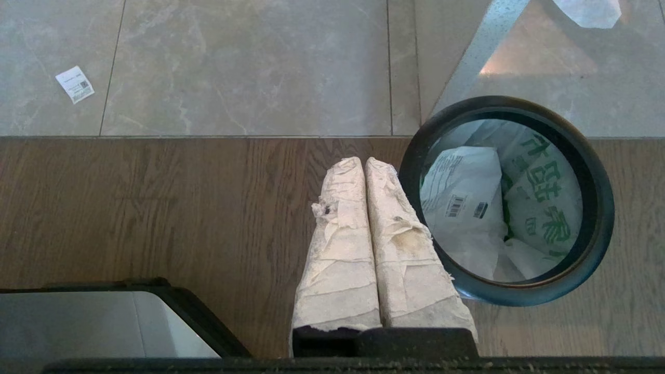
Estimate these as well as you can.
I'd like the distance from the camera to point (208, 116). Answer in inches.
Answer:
28
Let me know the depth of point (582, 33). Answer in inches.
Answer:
31
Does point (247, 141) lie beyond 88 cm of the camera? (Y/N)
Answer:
N
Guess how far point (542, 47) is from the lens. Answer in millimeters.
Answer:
773
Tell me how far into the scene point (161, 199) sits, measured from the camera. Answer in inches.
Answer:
27
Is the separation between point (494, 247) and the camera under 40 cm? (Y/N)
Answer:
N
